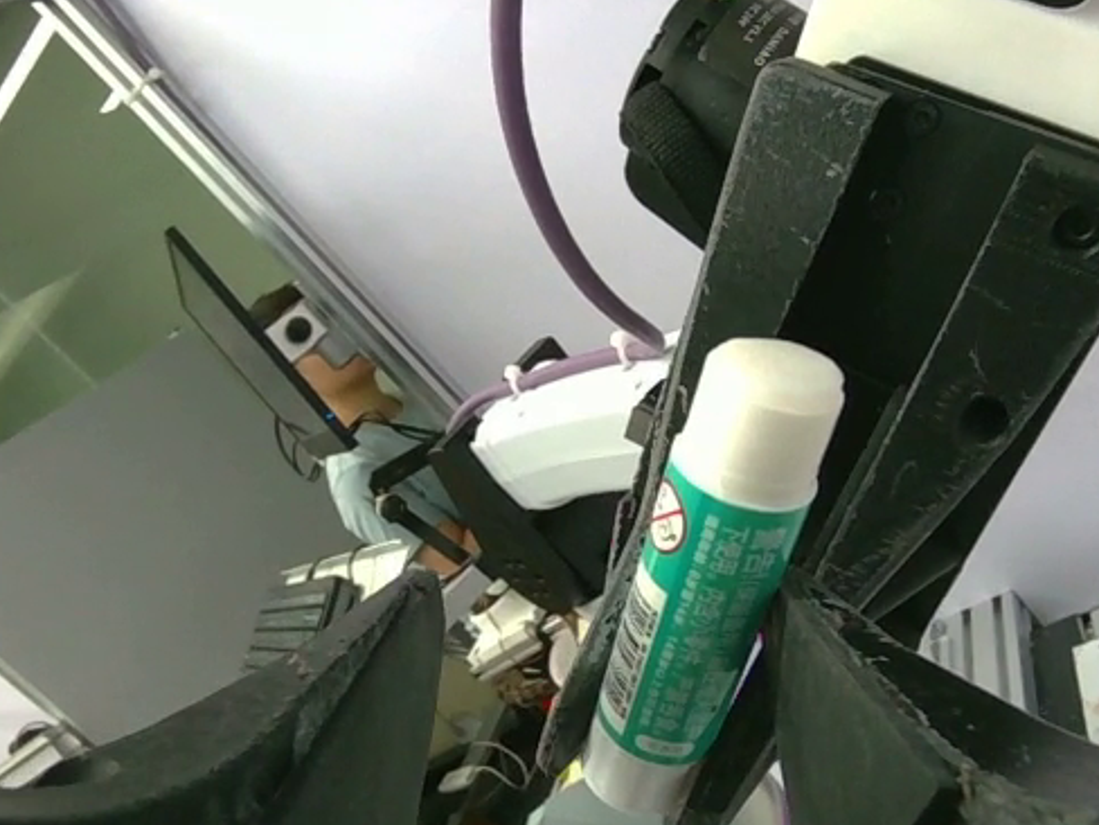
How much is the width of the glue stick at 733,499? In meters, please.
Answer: 0.018 m
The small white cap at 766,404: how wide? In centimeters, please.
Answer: 1.8 cm
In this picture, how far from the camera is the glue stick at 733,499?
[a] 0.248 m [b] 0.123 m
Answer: [b] 0.123 m
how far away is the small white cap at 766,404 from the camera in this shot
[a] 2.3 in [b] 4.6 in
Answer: [b] 4.6 in
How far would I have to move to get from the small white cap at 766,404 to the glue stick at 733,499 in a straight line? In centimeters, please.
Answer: 1.3 cm
